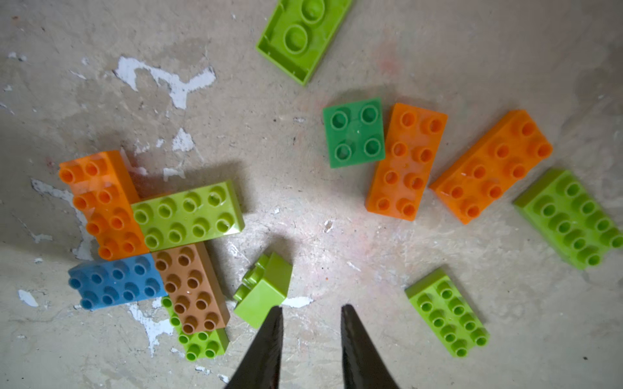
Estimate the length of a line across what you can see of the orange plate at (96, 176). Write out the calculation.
Real span ≈ 3.4 cm
Opposite edges: (86, 216), (137, 193)
Span in the image = √((137 - 86)² + (216 - 193)²) = 56 px
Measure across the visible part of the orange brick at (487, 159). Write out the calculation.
Real span ≈ 3.3 cm
Opposite edges: (474, 144), (510, 187)
Span in the image = √((510 - 474)² + (187 - 144)²) = 56 px
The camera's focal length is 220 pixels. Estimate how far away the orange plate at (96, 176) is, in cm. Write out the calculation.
Distance = focal length · real span / span in the image = 220 · 3.4 / 56 = 13.4 cm
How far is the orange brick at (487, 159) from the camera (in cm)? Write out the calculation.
Distance = focal length · real span / span in the image = 220 · 3.3 / 56 = 13.0 cm
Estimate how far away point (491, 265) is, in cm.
16.0
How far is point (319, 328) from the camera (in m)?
0.179
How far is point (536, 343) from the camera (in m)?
0.176
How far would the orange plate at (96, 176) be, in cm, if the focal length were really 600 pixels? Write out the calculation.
Distance = focal length · real span / span in the image = 600 · 3.4 / 56 = 36.4 cm
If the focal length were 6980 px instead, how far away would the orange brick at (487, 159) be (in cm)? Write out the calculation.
Distance = focal length · real span / span in the image = 6980 · 3.3 / 56 = 411.3 cm
